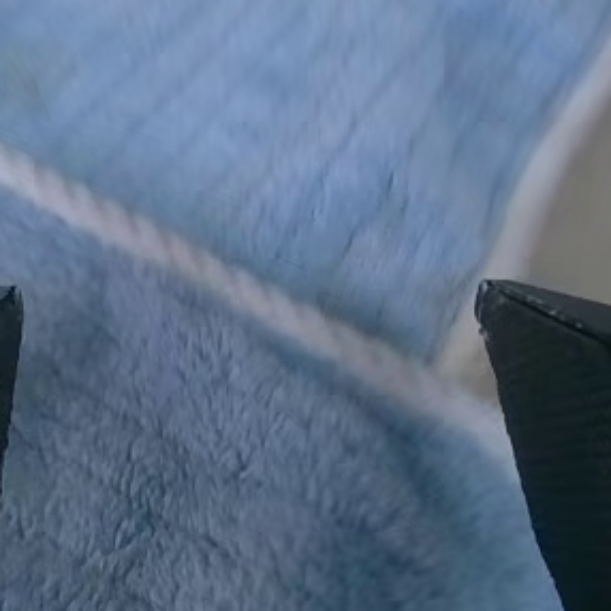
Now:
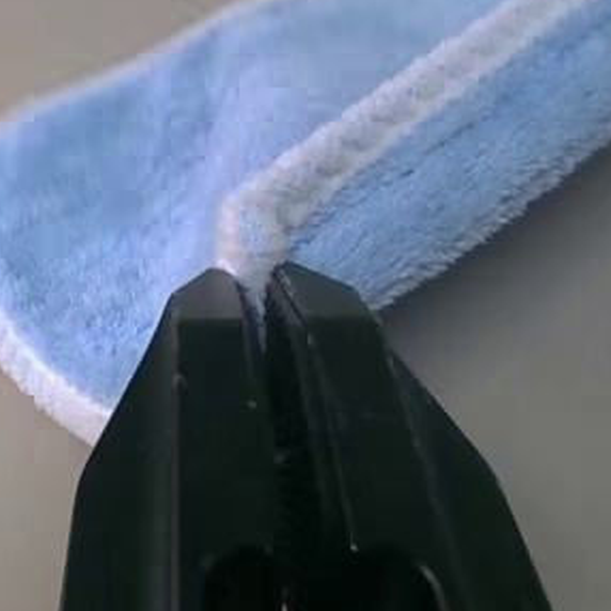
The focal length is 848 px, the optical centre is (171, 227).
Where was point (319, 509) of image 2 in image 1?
on the gripper
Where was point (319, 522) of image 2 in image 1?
on the gripper
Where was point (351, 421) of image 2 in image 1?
on the gripper
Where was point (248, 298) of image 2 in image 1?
moved
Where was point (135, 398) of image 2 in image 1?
on the gripper
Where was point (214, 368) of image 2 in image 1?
on the gripper
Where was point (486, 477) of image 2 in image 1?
on the gripper
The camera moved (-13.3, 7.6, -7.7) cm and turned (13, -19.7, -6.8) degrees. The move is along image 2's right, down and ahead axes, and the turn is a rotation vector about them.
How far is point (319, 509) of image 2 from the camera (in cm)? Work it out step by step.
Same point in image 1: it moves with the camera, so can't triangulate
Depth by eye ≈ 6.3 cm
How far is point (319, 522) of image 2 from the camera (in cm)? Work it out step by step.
Same point in image 1: it moves with the camera, so can't triangulate
Depth by eye ≈ 6.2 cm
